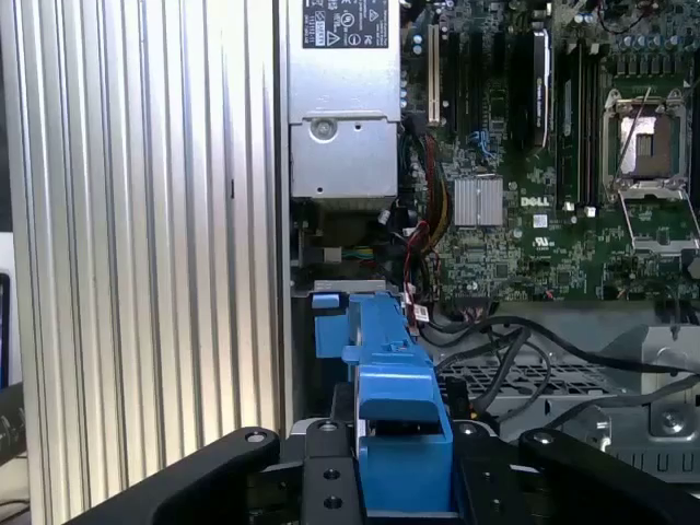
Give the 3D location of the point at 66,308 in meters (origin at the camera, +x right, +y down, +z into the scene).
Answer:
(-0.303, 0.043, 0.458)

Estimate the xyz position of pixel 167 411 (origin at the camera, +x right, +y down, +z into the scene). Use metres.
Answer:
(-0.191, 0.150, 0.452)

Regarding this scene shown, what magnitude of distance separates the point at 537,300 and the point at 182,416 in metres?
0.380

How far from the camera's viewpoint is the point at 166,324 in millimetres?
451

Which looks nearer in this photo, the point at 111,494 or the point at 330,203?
the point at 330,203

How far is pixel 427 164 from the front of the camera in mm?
339

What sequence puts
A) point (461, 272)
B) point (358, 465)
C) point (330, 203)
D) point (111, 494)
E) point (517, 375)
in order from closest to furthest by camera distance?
point (358, 465) → point (330, 203) → point (517, 375) → point (461, 272) → point (111, 494)

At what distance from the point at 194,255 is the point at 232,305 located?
0.215 feet

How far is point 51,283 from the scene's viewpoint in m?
0.461

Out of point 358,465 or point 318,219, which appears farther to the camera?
point 318,219

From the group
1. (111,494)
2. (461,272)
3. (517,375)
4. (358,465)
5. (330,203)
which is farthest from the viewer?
(111,494)

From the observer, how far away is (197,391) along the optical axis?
17.86 inches

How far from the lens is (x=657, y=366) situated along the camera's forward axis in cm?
32.1

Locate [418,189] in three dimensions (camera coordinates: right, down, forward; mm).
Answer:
(63, -73, 399)

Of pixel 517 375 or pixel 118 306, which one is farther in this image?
pixel 118 306

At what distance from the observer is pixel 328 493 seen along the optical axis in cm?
8.5

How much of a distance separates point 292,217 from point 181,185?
219mm

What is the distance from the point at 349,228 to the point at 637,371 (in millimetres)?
251

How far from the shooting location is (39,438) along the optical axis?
45.4 centimetres

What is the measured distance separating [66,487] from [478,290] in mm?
475

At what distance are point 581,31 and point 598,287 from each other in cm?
23.9

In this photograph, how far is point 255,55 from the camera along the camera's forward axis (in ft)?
1.426

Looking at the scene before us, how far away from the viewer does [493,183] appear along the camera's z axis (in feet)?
1.315
